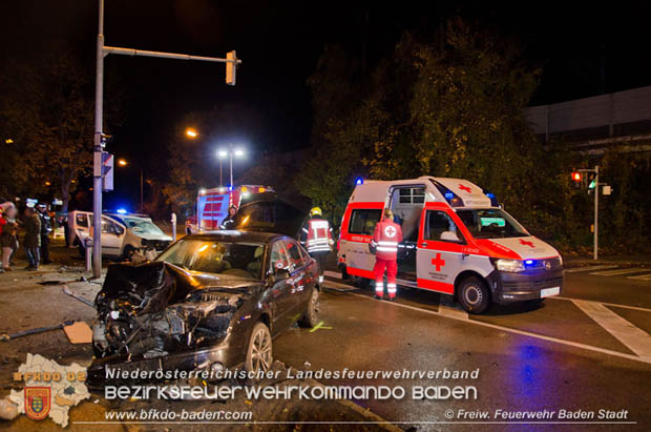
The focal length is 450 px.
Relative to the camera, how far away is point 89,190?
197ft

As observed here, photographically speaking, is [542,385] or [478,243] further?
[478,243]

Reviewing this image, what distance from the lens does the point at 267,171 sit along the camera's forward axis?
3784 centimetres

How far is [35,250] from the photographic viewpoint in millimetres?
11914

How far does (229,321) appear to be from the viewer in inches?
173

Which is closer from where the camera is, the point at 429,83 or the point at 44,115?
the point at 429,83

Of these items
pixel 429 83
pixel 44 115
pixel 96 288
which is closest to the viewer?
pixel 96 288

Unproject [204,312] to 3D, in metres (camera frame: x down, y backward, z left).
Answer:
(0.94, -4.39, 1.18)

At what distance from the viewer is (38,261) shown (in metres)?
12.1

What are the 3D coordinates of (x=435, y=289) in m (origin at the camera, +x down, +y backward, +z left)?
(1.47, -9.05, -2.20)

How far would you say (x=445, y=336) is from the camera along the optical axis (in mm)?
6820

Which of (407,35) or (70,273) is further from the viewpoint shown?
(407,35)

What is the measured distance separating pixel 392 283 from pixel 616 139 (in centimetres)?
2056

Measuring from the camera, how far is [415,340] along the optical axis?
21.7 feet

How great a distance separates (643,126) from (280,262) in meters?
27.8

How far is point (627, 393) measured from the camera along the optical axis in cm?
477

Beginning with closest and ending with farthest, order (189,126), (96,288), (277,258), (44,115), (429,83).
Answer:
(277,258) < (96,288) < (429,83) < (44,115) < (189,126)

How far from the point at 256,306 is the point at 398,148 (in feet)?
54.7

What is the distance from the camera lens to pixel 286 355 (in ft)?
19.1

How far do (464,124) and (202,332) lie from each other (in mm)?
15657

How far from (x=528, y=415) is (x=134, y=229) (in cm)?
1361

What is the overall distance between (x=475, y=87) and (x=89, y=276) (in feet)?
49.4

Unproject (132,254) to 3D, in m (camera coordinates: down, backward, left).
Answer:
(0.52, -6.00, 2.56)
